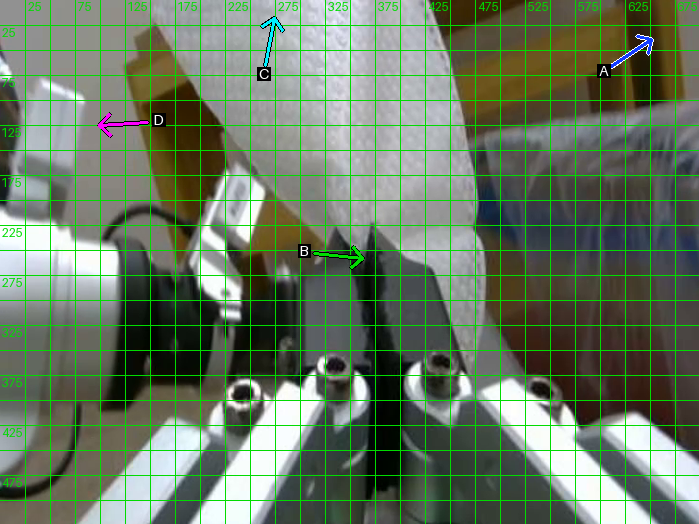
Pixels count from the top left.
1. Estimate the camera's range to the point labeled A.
40.7 in
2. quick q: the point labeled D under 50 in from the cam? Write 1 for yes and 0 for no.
0
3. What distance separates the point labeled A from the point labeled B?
45.8 in
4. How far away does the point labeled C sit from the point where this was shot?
5.4 in
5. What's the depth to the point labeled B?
5.3 in
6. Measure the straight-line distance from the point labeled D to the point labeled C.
84.4 in
